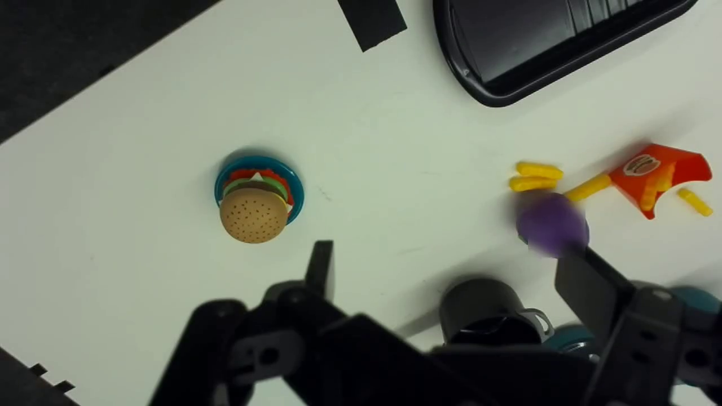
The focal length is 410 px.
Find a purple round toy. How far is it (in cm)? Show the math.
Pixel: (553, 227)
Opposite edges: (529, 245), (578, 211)
Size in the image = sqrt((578 - 529)**2 + (245 - 211)**2) = 60 px
Physical size ~ 6.5 cm
Depth = focal length * physical size / size in the image = 410 * 6.5 / 60 = 44.4 cm
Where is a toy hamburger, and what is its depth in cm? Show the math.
Pixel: (259, 189)
Opposite edges: (250, 156), (270, 239)
Size in the image = sqrt((270 - 250)**2 + (239 - 156)**2) = 85 px
Physical size ~ 9.4 cm
Depth = focal length * physical size / size in the image = 410 * 9.4 / 85 = 45.3 cm
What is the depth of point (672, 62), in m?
0.446
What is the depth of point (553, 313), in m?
0.603
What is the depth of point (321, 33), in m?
0.408
